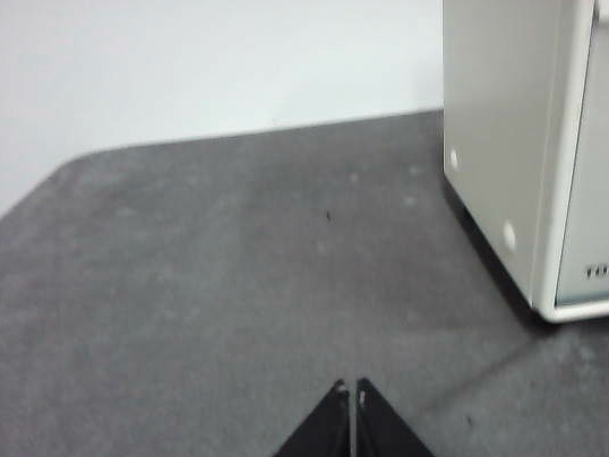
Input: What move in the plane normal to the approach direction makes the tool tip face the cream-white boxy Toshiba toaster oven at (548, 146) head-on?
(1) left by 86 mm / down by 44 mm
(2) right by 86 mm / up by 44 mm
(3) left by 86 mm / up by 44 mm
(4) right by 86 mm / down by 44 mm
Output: 2
